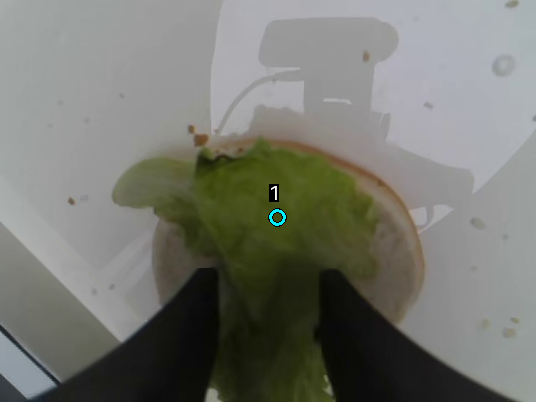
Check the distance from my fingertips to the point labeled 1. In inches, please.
1.1
